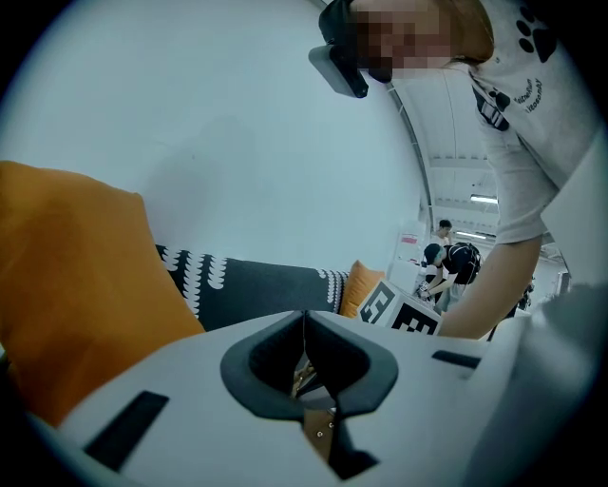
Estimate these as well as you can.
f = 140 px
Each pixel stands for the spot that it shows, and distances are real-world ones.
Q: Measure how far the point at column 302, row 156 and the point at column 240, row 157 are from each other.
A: 12.4 inches
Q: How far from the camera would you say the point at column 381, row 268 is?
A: 58.4 inches
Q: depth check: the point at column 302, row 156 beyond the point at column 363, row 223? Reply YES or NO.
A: NO
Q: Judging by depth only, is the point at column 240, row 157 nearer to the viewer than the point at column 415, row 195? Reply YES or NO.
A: YES
